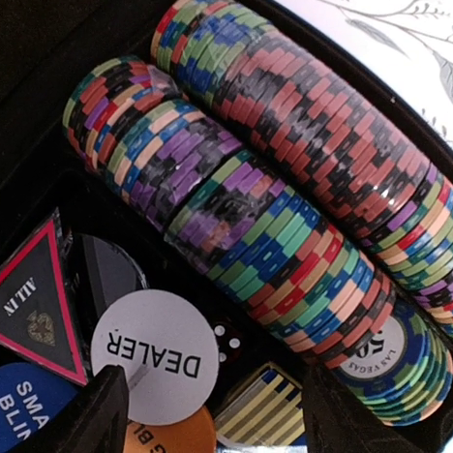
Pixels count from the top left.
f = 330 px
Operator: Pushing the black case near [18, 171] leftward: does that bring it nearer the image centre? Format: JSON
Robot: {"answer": "no"}
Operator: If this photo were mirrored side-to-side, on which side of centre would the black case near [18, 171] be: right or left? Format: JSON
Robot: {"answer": "right"}
